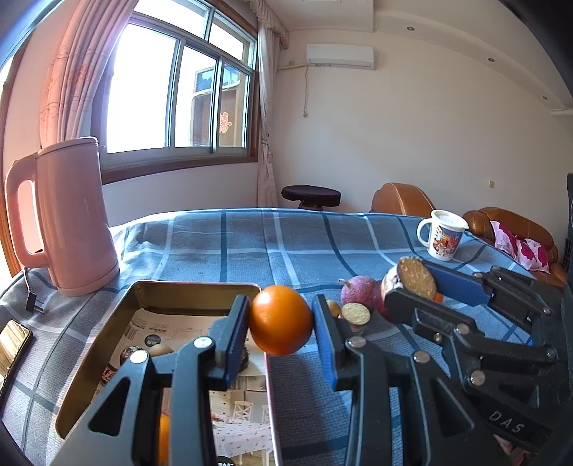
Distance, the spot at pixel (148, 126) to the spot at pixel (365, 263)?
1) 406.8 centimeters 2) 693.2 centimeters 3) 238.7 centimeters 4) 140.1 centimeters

4)

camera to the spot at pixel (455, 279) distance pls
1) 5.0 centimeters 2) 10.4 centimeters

2)

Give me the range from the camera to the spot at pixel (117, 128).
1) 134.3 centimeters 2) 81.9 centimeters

2)

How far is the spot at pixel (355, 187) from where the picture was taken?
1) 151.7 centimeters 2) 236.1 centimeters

2)

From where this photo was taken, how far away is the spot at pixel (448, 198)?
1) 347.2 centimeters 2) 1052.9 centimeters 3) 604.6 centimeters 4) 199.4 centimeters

4)

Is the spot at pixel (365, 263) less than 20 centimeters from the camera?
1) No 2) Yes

1)

